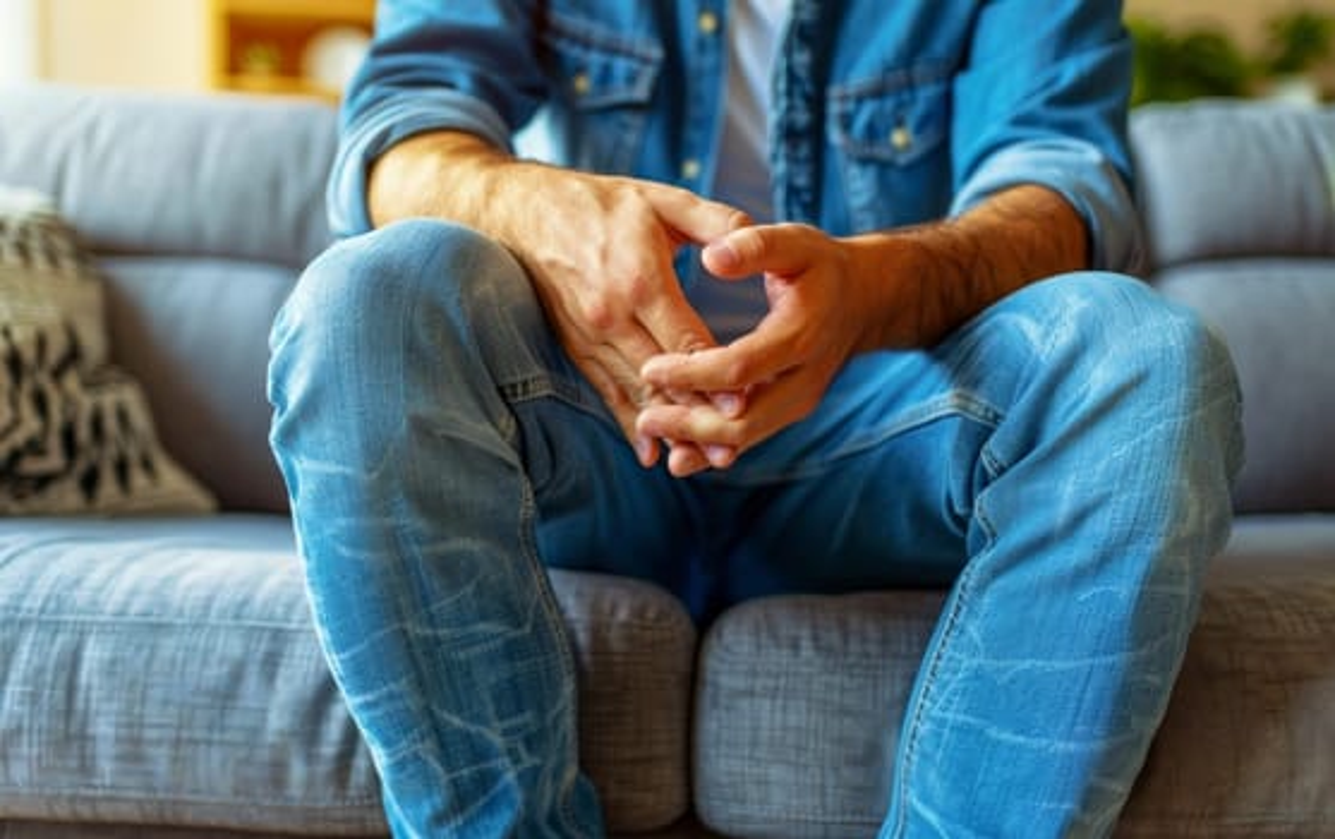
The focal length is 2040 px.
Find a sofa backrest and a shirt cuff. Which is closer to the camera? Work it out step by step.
Sofa backrest: pixel (1257, 269), depth ≈ 226.2 cm
Shirt cuff: pixel (1074, 188), depth ≈ 163.9 cm
Comparison: 163.9 < 226.2
Closer to the camera: shirt cuff
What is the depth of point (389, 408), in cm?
132.3
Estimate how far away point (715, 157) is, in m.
1.81
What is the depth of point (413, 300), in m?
1.35
